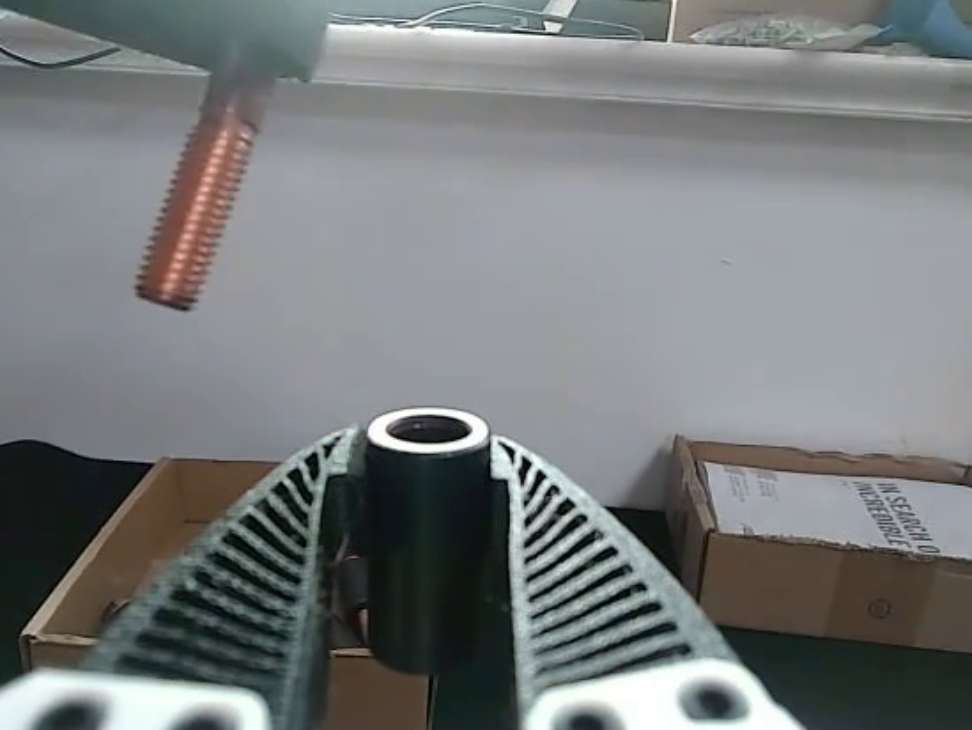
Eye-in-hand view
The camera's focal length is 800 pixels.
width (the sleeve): 18 millimeters
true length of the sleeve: 42 millimeters
